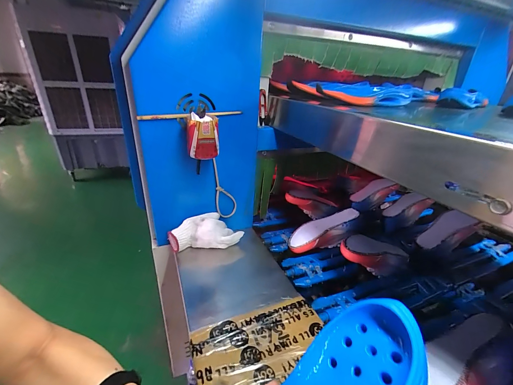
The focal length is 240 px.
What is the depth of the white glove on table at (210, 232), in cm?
66.1
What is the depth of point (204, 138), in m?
0.513
